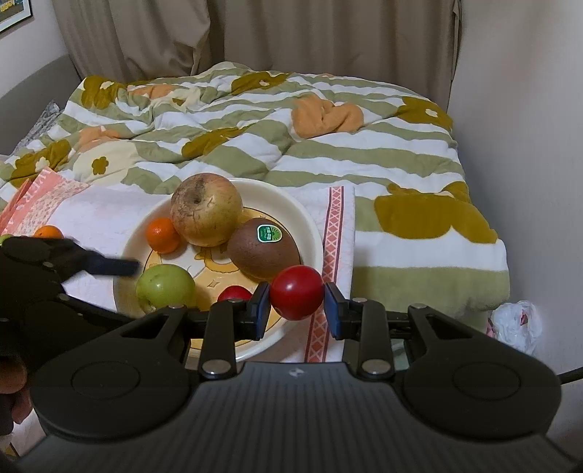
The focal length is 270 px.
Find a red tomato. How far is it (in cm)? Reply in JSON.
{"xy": [296, 291], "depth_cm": 13.3}
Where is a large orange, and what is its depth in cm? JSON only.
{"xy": [163, 237], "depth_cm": 25.3}
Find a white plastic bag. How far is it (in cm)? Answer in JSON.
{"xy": [517, 326], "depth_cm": 42.1}
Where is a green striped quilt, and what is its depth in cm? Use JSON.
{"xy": [426, 247], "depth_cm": 38.4}
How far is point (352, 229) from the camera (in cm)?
28.5
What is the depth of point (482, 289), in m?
0.34
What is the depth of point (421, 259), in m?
0.38
